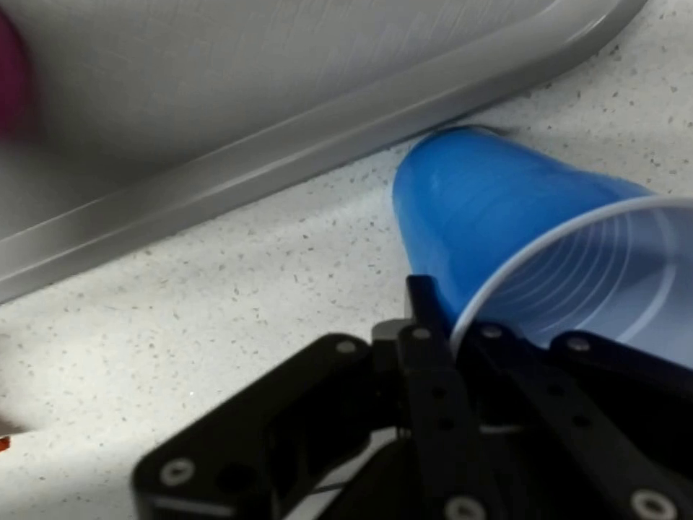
1. Are the camera and the spot at pixel (684, 284) separated by more than 0.08 meters? (Y/N)
Y
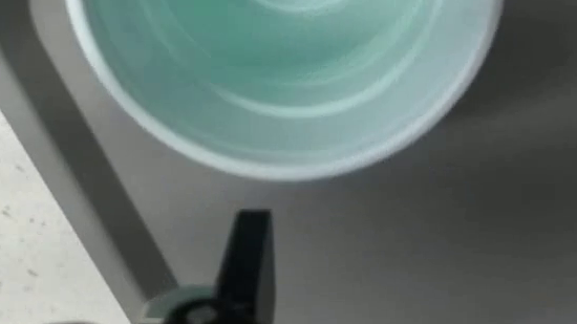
2. Are the camera and the spot at pixel (188, 83) separated by more than 0.08 meters? (Y/N)
Y
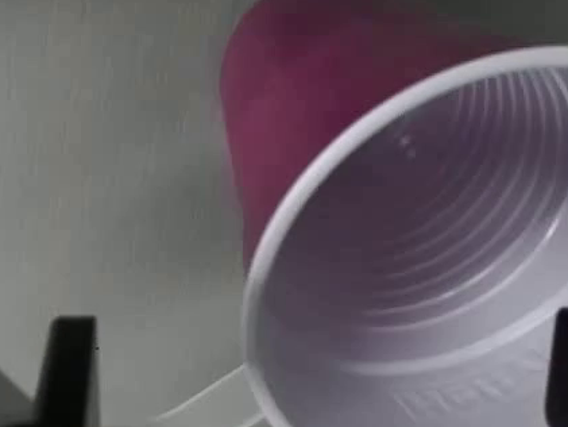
3. Are the camera and the spot at pixel (315, 77) separated by more than 0.39 meters? (Y/N)
N
